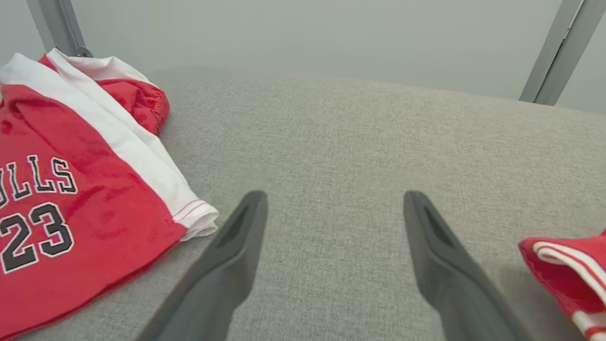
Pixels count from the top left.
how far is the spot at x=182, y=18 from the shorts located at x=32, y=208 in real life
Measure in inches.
approx. 24.7 in
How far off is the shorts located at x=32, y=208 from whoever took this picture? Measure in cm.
approx. 19.8 cm
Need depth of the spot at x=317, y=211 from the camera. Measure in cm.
approx. 23.2 cm
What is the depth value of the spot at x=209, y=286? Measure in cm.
approx. 7.2 cm
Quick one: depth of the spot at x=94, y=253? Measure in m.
approx. 0.197 m
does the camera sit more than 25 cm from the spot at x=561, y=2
yes
